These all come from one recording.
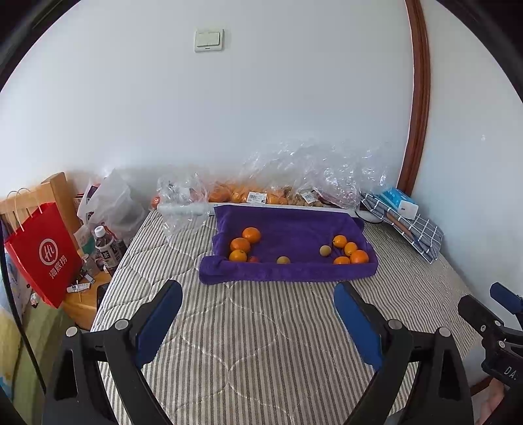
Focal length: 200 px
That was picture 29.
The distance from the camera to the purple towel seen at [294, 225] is 20.0 in.
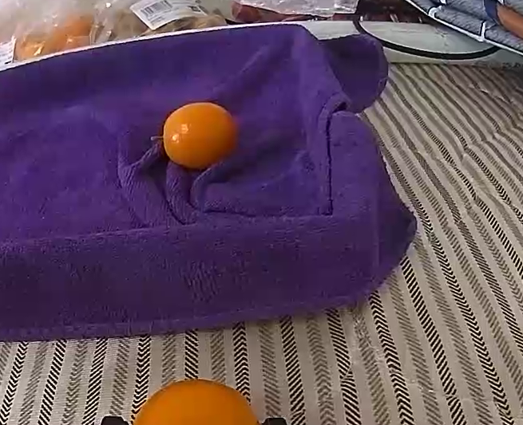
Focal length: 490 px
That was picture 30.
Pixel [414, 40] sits 12.5 in from the camera.
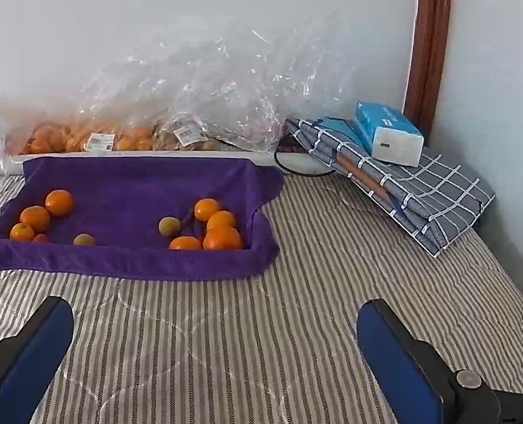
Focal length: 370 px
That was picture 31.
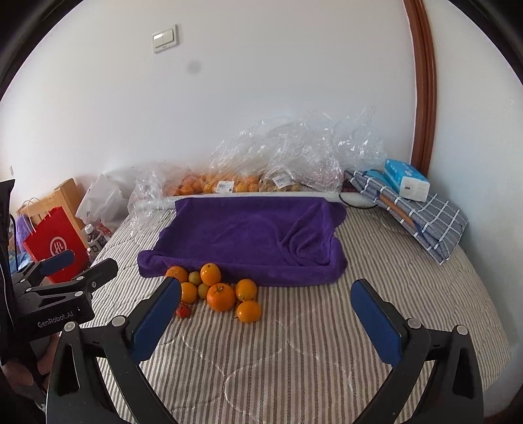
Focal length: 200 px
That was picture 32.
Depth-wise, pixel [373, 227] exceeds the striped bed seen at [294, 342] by 6.6 in.
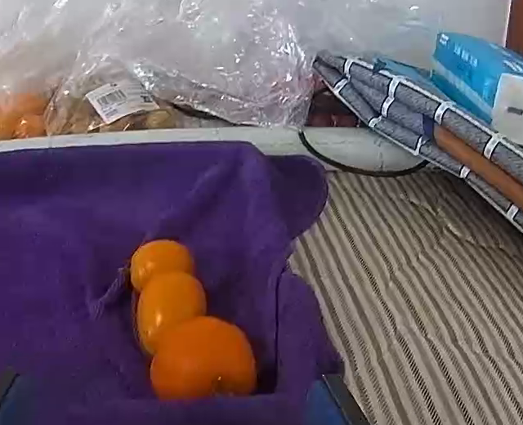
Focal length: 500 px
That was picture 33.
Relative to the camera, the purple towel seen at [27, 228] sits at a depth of 11.6 in.
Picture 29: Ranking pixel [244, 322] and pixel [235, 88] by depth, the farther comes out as pixel [235, 88].
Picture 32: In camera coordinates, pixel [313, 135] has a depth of 18.2 in.
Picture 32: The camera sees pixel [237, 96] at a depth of 19.2 in.
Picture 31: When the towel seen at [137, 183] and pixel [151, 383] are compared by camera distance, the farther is the towel seen at [137, 183].
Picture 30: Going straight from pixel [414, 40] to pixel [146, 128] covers 7.7 in.
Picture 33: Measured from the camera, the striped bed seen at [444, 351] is 9.8 in away.
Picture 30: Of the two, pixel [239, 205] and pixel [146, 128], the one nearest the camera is pixel [239, 205].
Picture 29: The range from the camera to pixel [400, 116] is 21.9 in.
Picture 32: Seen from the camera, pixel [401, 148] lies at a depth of 21.1 in.
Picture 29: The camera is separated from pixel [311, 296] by 13.3 in.
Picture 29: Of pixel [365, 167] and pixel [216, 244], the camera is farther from pixel [365, 167].
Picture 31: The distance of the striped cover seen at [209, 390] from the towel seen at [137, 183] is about 13.2 in.
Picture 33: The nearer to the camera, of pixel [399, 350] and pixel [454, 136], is pixel [399, 350].
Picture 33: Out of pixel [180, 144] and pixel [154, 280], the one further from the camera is pixel [180, 144].
